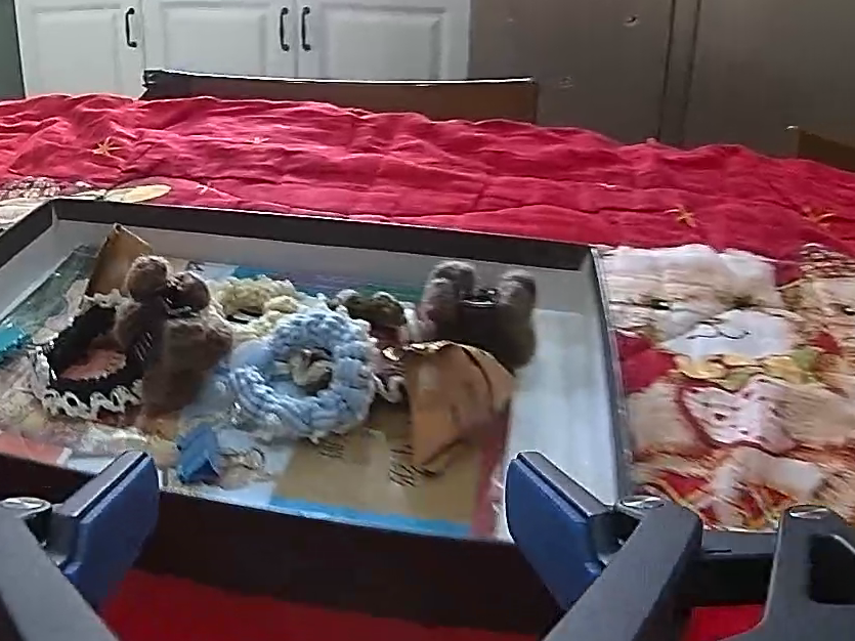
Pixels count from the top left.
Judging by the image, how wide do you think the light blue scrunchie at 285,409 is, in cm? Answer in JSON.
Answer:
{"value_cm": 5.7}
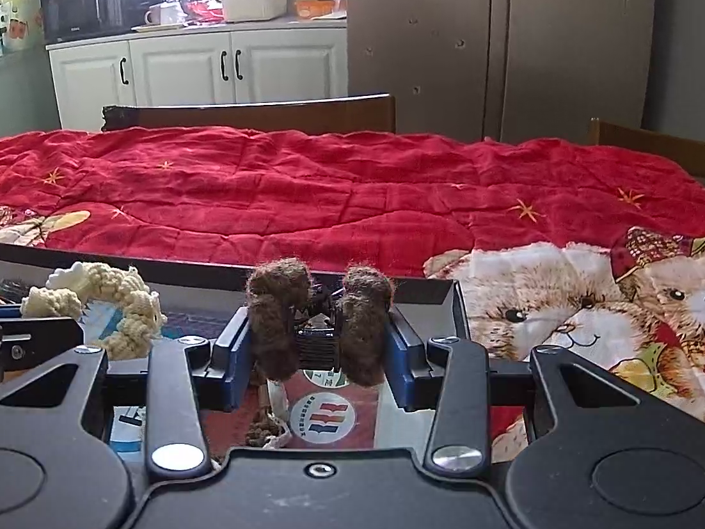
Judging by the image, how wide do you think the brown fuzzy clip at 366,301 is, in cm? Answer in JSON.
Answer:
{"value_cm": 1.1}
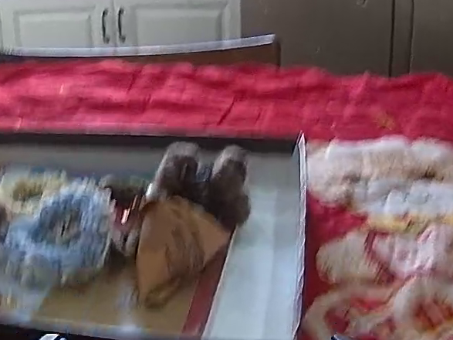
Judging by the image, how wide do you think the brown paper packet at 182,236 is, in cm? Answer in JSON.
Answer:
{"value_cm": 4.6}
